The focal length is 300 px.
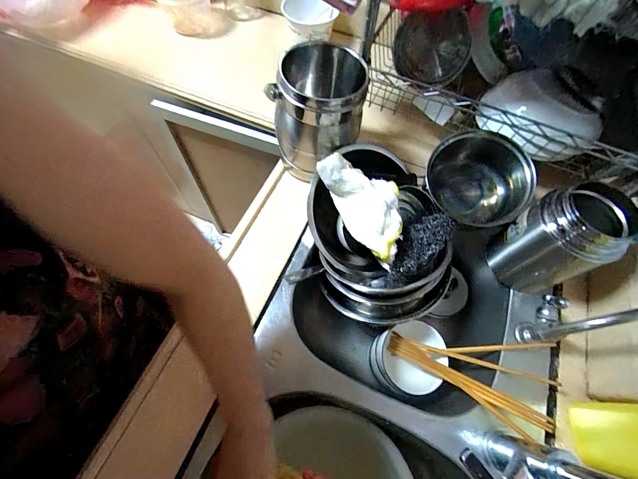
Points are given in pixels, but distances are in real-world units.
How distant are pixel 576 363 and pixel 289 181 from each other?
0.55 m

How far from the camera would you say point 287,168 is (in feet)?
1.85

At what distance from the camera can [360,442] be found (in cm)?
47.4

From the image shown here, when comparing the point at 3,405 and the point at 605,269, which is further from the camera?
the point at 605,269

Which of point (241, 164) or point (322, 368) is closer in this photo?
point (322, 368)

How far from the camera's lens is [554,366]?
0.43 meters

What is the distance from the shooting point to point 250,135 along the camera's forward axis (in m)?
0.66

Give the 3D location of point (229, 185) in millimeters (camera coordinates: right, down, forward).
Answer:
(-258, -154, 853)

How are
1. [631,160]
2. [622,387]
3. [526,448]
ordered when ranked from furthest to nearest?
1. [631,160]
2. [622,387]
3. [526,448]

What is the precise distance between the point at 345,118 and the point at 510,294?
0.39 m

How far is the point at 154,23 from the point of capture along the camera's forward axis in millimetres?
768

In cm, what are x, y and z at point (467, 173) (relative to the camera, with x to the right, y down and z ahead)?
(27.1, -12.1, 53.9)

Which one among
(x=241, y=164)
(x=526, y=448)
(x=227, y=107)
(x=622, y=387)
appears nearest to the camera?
(x=526, y=448)

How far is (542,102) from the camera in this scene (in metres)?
0.50

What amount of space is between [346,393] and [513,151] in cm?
45.5

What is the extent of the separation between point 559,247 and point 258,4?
0.87 meters

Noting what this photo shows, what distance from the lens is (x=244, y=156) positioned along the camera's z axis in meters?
0.72

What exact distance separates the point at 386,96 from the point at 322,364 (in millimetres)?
498

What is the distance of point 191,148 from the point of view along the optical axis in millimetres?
771

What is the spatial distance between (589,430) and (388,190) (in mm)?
406

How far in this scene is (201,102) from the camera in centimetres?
65.2

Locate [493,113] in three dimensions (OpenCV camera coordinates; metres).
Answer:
(0.267, -0.192, 0.453)

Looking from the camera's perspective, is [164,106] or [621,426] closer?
[621,426]
